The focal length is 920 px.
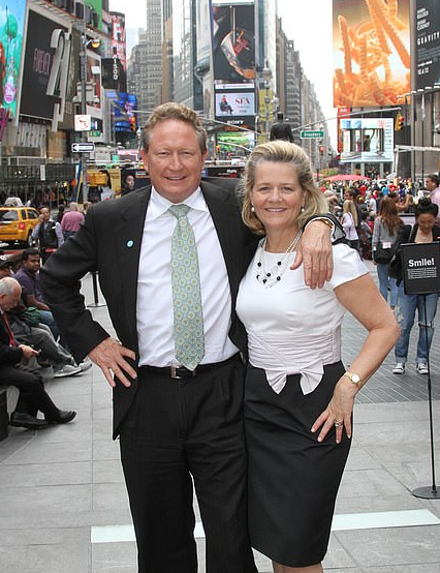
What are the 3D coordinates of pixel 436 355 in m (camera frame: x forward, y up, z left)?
(11.55, -0.86, -2.70)

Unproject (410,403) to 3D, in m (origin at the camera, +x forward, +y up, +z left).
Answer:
(9.00, -1.14, -1.86)

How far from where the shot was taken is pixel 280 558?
321 cm

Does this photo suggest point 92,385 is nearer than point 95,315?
Yes

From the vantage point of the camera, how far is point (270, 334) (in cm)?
322

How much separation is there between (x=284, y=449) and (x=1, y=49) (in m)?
66.4

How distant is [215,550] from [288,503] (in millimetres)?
388

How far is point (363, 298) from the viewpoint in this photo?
127 inches

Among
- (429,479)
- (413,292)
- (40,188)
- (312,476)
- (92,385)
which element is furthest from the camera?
(40,188)

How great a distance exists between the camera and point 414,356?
11810 mm

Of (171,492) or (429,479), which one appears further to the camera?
(429,479)

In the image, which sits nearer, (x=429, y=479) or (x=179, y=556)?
(x=179, y=556)

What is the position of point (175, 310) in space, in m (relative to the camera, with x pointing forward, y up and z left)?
(3.34, -0.09, 0.16)

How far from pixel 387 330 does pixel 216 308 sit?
2.03 feet

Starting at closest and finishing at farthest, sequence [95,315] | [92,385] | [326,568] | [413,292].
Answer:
[326,568] < [413,292] < [92,385] < [95,315]

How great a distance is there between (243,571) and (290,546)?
29cm

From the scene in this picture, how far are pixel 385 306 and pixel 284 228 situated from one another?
452mm

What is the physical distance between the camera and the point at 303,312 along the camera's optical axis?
10.4ft

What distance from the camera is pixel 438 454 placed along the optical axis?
282 inches

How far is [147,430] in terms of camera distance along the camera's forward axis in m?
3.38

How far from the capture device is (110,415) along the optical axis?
911 cm

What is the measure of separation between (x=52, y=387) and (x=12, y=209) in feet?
82.8

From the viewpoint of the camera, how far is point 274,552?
3.22 meters
